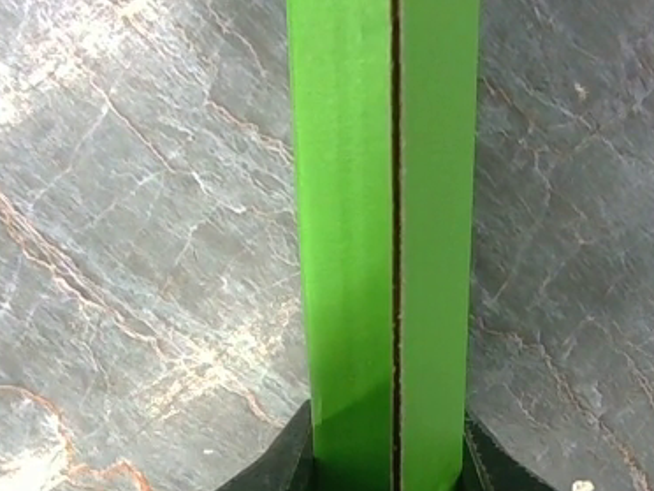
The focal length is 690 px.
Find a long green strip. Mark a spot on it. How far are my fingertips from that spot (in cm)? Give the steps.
Where the fingertips would meet: pixel (385, 416), depth ≈ 14.9 cm
Long green strip: pixel (385, 197), depth ≈ 8.6 cm
Forward = object depth − fingertip depth = 8.6 − 14.9 = -6.3 cm
Right of the fingertips ≈ 0.1 cm
Down from the fingertips ≈ -3.5 cm
Total distance = √(forward² + right² + down²) = √((-6.3)² + 0.1² + (-3.5)²) = 7.2 cm
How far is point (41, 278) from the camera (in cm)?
17.8
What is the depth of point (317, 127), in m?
0.08
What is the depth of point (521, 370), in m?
0.19
